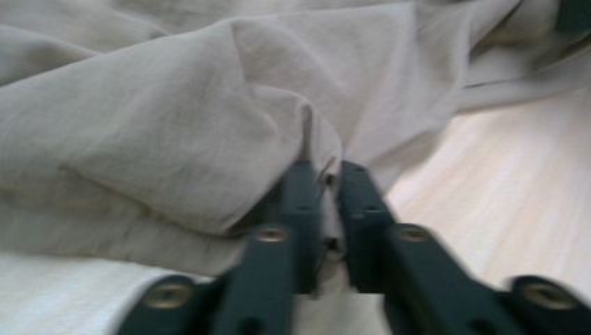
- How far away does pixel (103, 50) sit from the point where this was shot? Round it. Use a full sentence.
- Pixel (103, 50) sits 15 cm from the camera.
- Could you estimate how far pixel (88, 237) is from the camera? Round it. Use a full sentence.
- The depth at pixel (88, 237) is 9 cm.
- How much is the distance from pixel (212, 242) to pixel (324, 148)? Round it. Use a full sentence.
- Between pixel (212, 242) and pixel (324, 148), the distance is 5 cm.
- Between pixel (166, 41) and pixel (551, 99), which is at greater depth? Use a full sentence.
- Out of pixel (166, 41) and pixel (551, 99), the one further from the camera is pixel (551, 99).
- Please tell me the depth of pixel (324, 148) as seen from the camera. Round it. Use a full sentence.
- Pixel (324, 148) appears at a camera distance of 11 cm.
